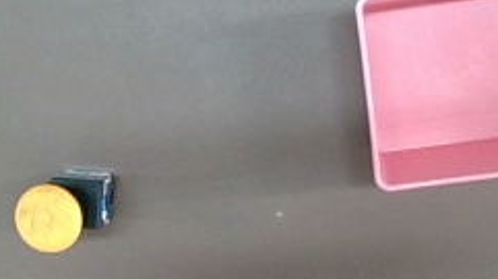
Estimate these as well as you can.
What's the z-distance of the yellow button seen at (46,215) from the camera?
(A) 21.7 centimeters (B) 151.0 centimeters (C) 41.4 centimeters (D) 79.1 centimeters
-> C
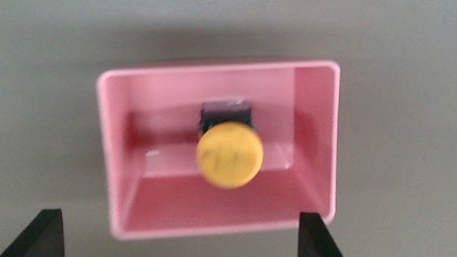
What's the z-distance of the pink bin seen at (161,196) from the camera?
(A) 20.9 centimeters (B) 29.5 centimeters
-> B
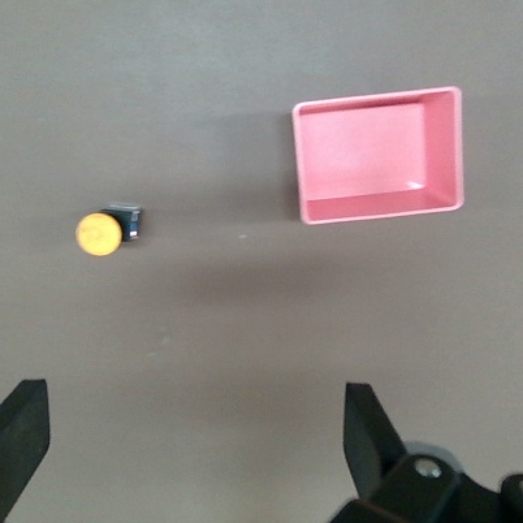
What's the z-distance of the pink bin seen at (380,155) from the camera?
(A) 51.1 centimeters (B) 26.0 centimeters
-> A
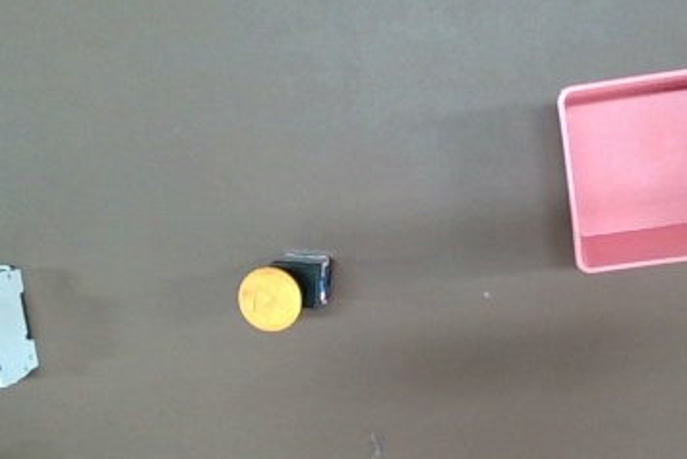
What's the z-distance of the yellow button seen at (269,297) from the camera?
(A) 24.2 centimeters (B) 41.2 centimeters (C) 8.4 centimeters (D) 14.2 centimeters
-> B
